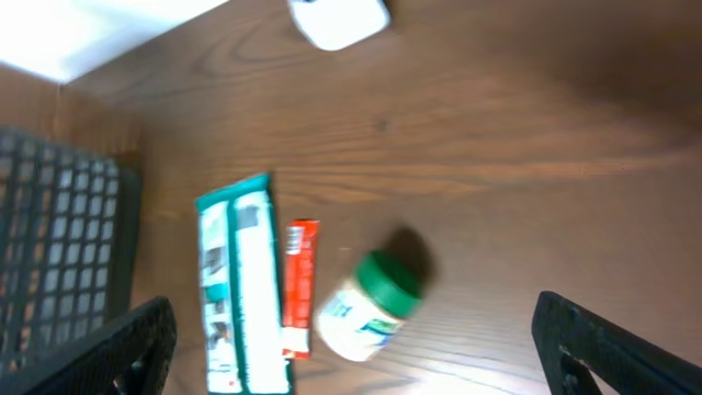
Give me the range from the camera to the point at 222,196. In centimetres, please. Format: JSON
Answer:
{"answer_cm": 49.9}
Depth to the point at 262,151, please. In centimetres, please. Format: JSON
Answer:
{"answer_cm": 48.6}
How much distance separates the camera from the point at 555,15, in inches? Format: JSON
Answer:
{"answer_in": 12.9}
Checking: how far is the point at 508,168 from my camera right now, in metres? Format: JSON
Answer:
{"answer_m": 0.328}
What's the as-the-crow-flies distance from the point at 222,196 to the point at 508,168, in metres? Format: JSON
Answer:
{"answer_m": 0.368}
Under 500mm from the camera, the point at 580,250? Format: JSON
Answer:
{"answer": true}
